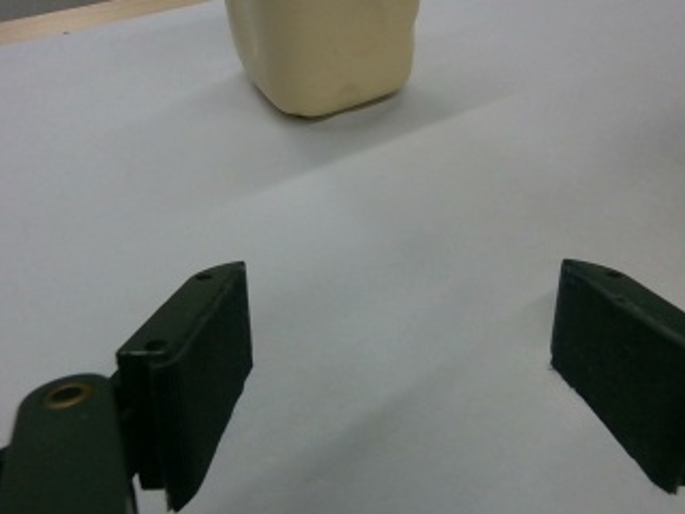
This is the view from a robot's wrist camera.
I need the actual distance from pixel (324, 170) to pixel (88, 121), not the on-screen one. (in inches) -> 5.3
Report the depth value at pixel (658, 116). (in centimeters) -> 25.1
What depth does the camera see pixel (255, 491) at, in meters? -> 0.132
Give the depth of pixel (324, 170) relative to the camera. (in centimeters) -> 22.4
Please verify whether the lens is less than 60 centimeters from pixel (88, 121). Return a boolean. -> true
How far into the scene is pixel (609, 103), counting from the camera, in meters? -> 0.259
